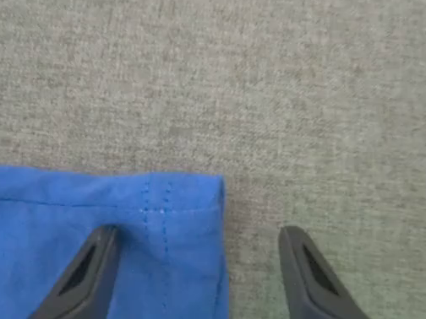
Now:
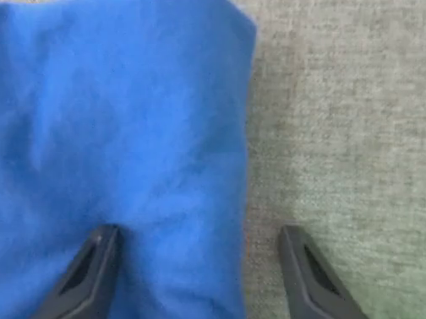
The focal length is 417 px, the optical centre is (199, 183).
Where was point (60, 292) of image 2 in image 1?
on the gripper
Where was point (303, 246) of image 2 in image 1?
on the gripper
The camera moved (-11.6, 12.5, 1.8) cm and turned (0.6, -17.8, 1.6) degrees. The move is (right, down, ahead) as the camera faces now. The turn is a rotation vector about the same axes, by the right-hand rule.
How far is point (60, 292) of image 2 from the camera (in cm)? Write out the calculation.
Same point in image 1: it moves with the camera, so can't triangulate
Estimated depth: about 8.2 cm
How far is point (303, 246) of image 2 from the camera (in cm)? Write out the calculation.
Same point in image 1: it moves with the camera, so can't triangulate
Estimated depth: about 9.3 cm
